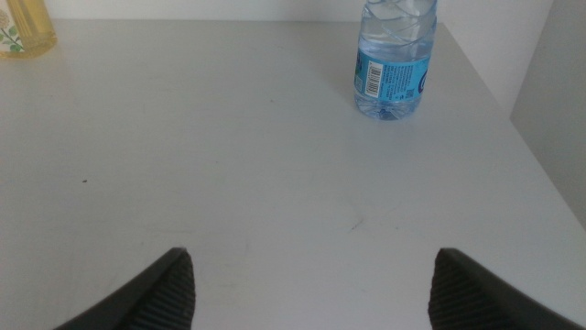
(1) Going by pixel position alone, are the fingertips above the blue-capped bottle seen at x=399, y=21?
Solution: No
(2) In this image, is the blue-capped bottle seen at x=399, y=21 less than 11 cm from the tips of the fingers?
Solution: No
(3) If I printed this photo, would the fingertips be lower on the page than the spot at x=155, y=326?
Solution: No
